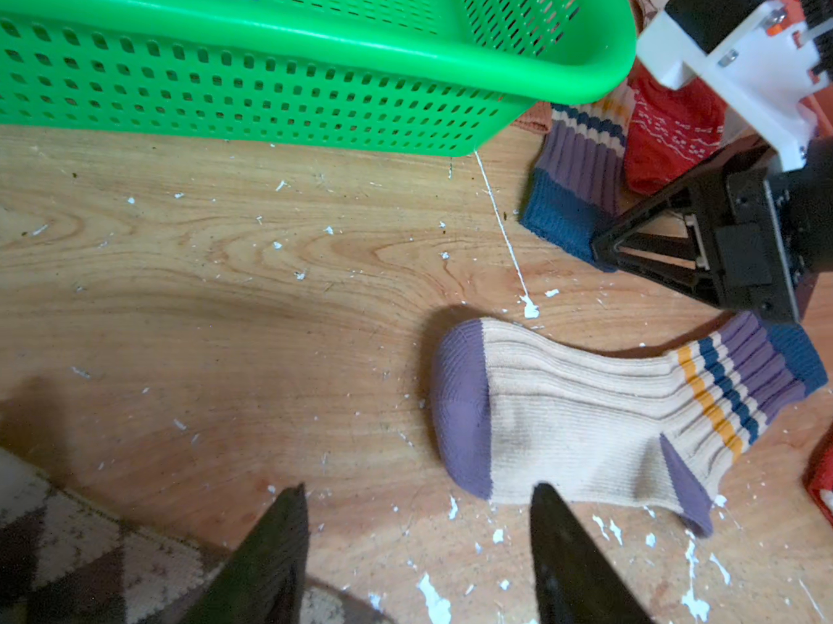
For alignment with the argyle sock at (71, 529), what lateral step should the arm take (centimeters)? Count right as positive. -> -11.1
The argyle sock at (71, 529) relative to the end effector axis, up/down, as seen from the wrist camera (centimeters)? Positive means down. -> 4.2
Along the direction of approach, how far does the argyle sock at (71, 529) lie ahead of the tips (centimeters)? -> 2.2
